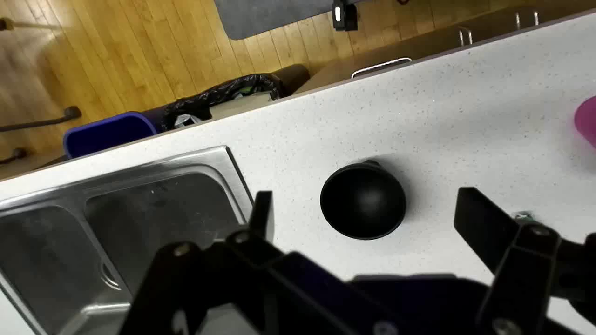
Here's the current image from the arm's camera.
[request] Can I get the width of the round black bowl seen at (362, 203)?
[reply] ~12.1 cm.
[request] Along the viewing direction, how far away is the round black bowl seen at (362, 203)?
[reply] ~54.2 cm.
